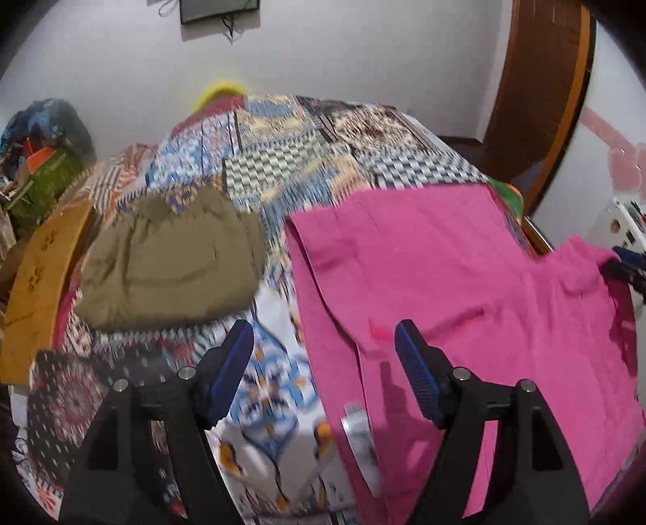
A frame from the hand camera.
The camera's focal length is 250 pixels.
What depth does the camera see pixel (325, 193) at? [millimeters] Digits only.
279

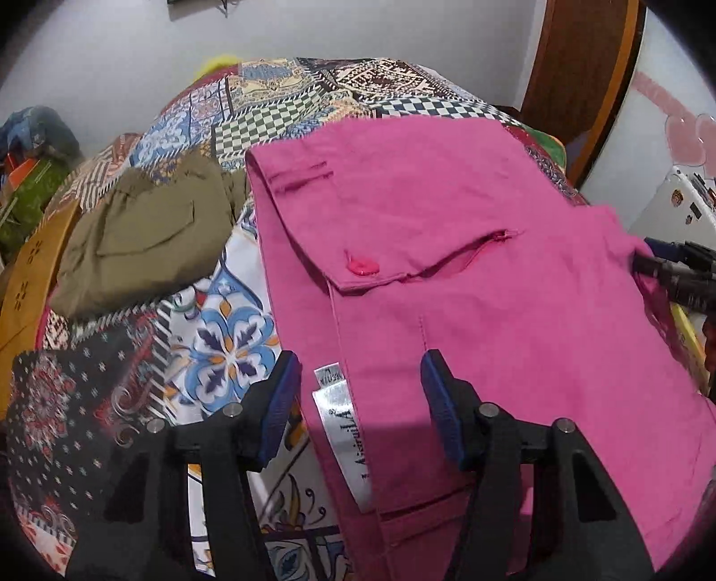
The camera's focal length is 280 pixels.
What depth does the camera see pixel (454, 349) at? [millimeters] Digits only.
116

